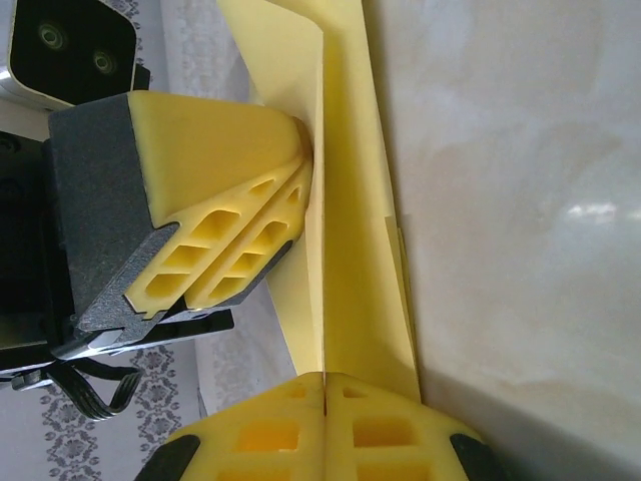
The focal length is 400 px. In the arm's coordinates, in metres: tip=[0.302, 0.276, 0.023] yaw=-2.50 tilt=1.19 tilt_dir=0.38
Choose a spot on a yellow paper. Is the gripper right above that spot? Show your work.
Yellow paper: pixel (355, 320)
Going straight down, the gripper lands at: (364, 383)
Offset right in the picture ≈ -0.005 m
Offset up in the picture ≈ 0.015 m
Picture right, in the arm's axes = (cos(yaw), sin(yaw)) = (cos(-2.50), sin(-2.50)) = (-0.801, -0.598)
Picture up, in the arm's axes = (-sin(yaw), cos(yaw)) = (0.598, -0.801)
Move = offset right * picture right + offset up * picture up = -0.005 * (-0.801, -0.598) + 0.015 * (0.598, -0.801) = (0.013, -0.009) m
Target = tip + move = (0.302, 0.276) + (0.013, -0.009) = (0.315, 0.267) m
Distance to move = sqrt(0.013^2 + (-0.009)^2) = 0.016 m
Lined up (within 0.02 m)? 0.016 < 0.02, so yes
